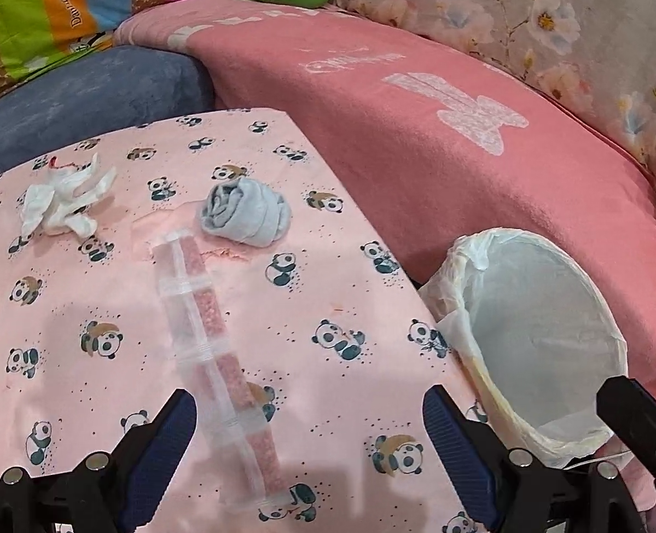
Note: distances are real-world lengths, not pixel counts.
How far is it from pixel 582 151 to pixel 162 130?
0.757 meters

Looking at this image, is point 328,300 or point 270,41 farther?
point 270,41

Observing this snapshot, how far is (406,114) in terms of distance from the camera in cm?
40.3

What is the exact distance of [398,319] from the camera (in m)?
0.249

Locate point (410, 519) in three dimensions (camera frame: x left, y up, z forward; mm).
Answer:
(-53, -153, 160)

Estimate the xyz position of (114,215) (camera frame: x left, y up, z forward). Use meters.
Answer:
(0.194, 0.051, 0.263)

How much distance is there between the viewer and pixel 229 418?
0.597ft

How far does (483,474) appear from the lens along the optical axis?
0.218ft

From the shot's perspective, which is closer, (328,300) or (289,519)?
(289,519)

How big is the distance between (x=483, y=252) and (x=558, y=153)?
36.7 centimetres

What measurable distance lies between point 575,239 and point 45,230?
565mm

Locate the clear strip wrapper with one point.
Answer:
[220, 358]

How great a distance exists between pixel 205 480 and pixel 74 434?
0.095m

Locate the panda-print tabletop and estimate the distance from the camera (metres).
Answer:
(29, 380), 0.159 metres

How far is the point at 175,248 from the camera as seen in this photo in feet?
0.803

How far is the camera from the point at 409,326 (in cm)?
24.7

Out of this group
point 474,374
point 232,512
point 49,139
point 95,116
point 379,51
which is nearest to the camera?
point 232,512

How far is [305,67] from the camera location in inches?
17.96

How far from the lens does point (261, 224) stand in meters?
0.244
